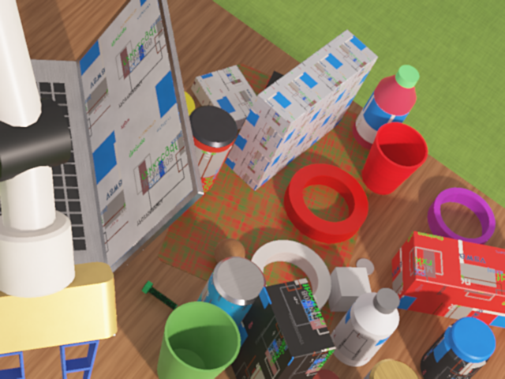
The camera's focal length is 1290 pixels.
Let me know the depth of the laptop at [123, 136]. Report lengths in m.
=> 1.64 m
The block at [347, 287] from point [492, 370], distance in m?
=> 0.23 m
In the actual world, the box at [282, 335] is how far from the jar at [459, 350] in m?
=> 0.26 m
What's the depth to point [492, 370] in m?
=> 1.72 m
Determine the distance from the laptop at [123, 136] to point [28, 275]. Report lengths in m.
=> 0.64 m
